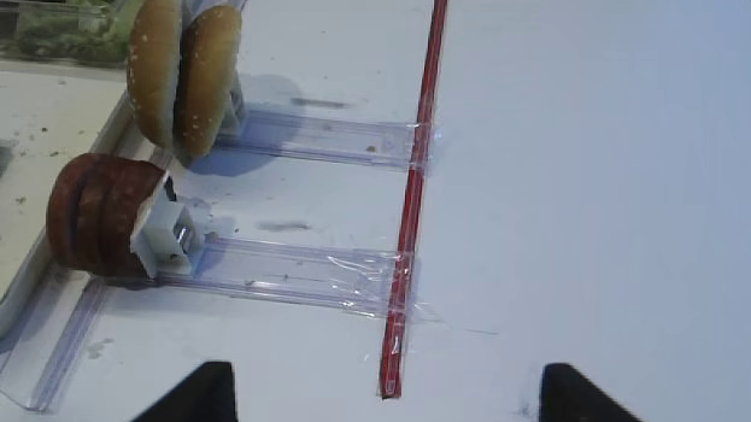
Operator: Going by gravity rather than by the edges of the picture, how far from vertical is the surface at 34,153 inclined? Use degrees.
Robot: Roughly 89 deg.
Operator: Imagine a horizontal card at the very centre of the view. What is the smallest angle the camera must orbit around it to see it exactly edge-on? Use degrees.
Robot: Roughly 51 deg.
